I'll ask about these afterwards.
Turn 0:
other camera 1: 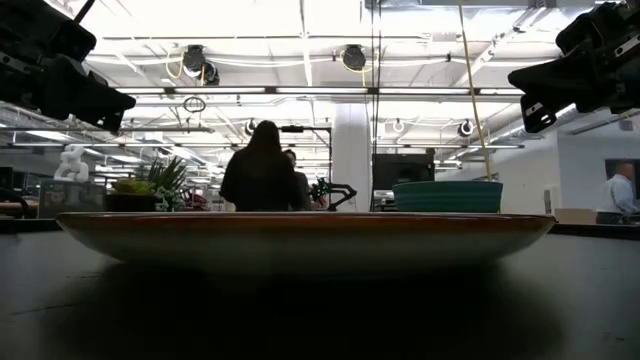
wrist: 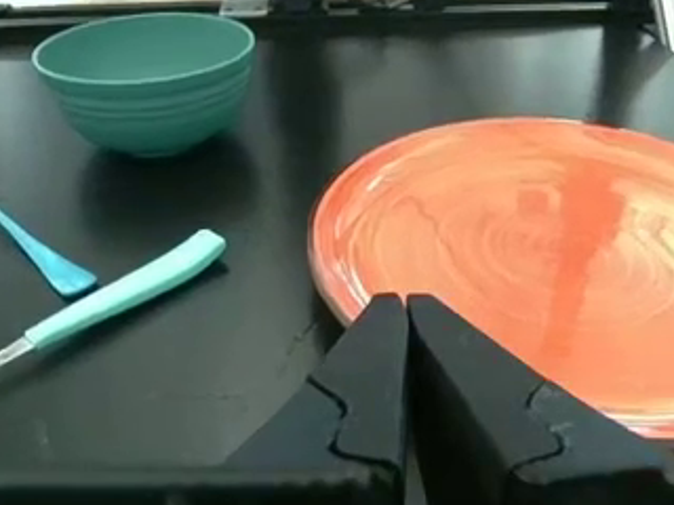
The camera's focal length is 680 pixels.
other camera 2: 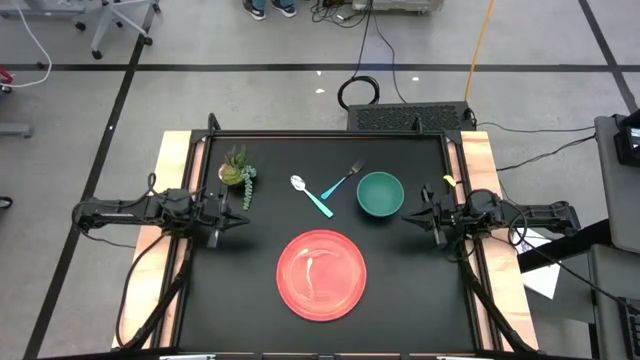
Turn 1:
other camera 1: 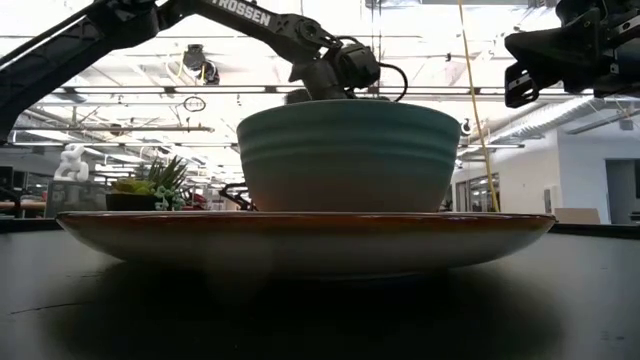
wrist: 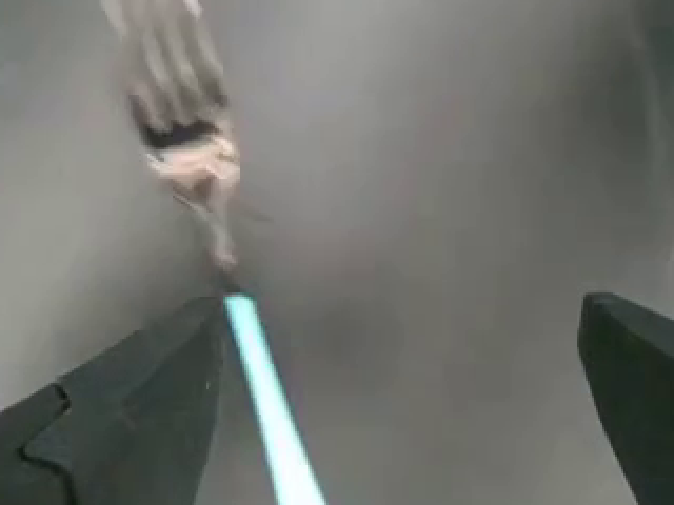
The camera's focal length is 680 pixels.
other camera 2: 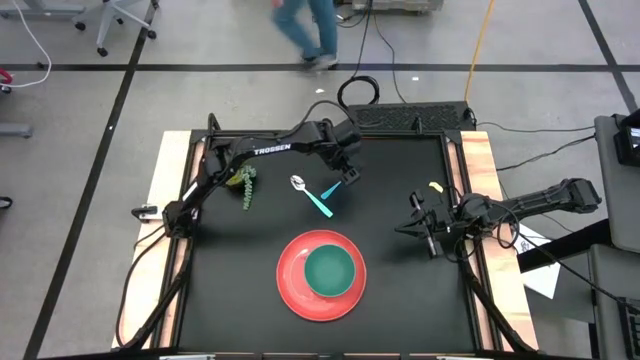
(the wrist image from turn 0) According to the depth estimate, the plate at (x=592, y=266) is 35 centimeters from the camera.
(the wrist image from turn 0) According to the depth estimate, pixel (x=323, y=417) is 7 centimeters from the camera.
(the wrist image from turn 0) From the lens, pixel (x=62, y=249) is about 39 centimeters away.
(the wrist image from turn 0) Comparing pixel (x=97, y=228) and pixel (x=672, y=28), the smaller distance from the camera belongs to pixel (x=97, y=228).
